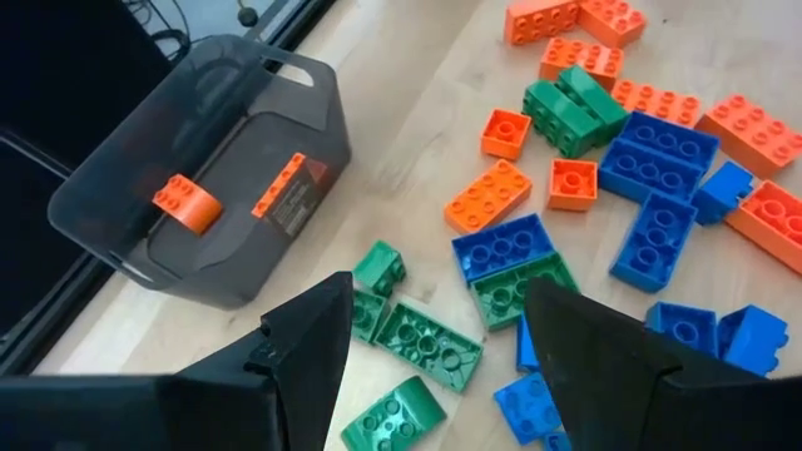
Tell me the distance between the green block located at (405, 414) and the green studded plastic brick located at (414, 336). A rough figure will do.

roughly 48 mm

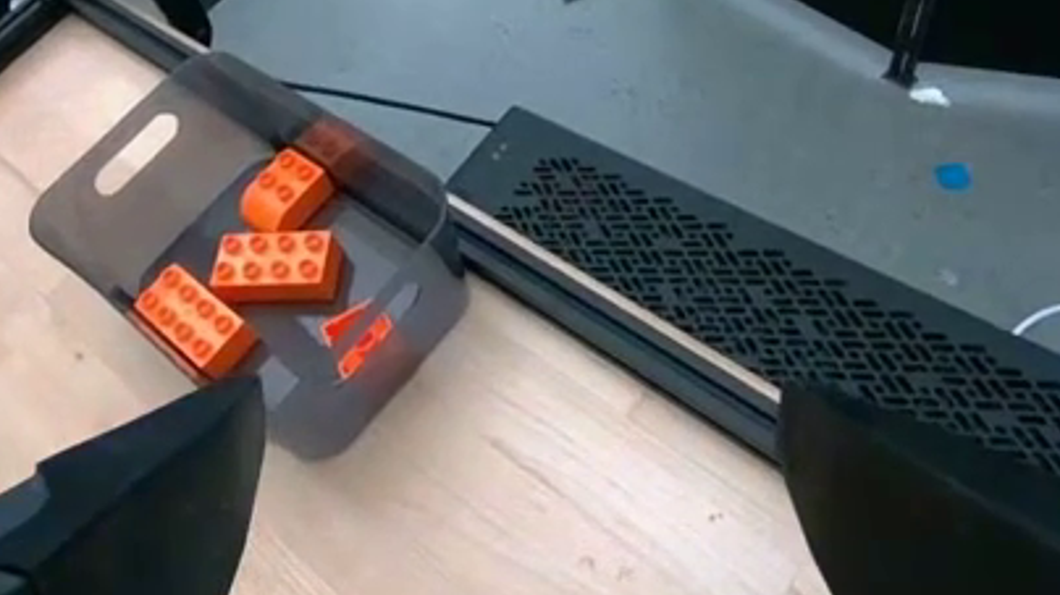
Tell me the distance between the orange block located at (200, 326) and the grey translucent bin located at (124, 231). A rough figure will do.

roughly 81 mm

